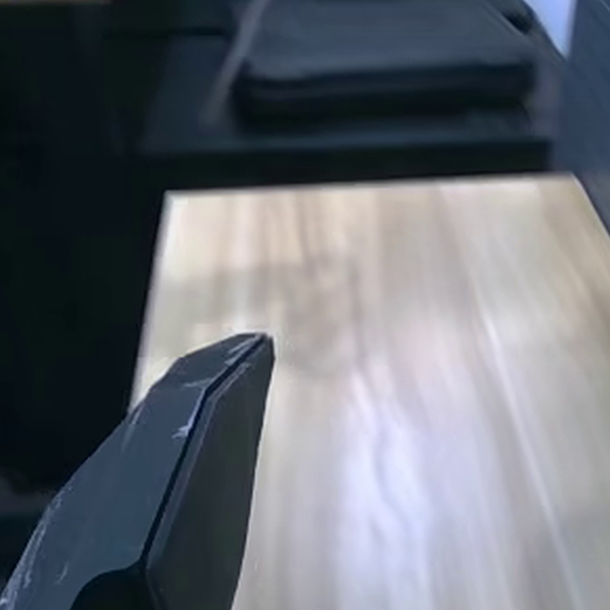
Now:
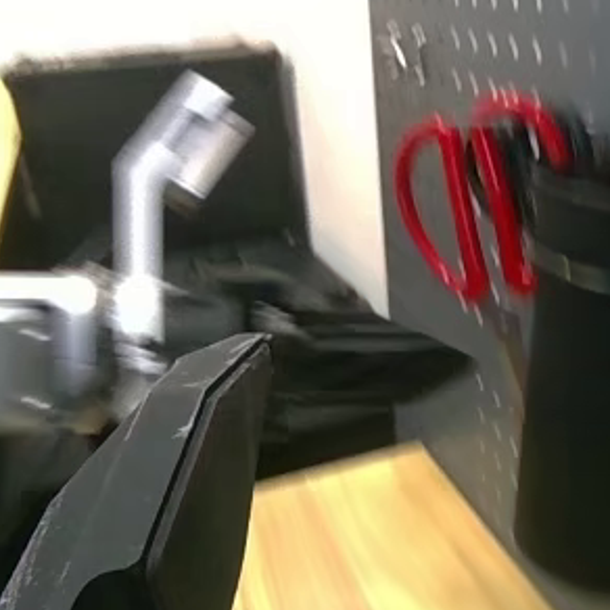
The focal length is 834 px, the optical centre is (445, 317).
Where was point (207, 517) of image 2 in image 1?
on the gripper
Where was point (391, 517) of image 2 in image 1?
[527, 242]
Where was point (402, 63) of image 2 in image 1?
out of view
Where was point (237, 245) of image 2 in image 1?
out of view
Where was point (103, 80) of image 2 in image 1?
out of view
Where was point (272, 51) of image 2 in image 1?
out of view
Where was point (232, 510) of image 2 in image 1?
on the gripper
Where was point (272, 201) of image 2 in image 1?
out of view
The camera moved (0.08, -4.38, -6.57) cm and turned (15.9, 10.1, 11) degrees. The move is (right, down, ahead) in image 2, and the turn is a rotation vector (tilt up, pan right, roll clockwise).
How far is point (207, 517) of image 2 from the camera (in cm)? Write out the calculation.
In image 1: it moves with the camera, so can't triangulate
Depth by eye ≈ 9.5 cm
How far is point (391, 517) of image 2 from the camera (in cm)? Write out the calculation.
In image 1: (527, 242)
Lens distortion: small
Without the rotation = (527, 242) rotated by (-15.9, -10.1, -11) degrees = (386, 474)
Shift in y = 474 − 517 = -43 px
Pixels from centre = 474 − 317 = 157 px
Depth = (focal length × move down − pixels from centre × move ahead) ÷ shift = (834 × (-4.38) − 157 × (-6.57)) ÷ (-43) = (-3652.92 − (-1031.49)) ÷ (-43) = -2621.43 ÷ (-43) = 61.0 cm
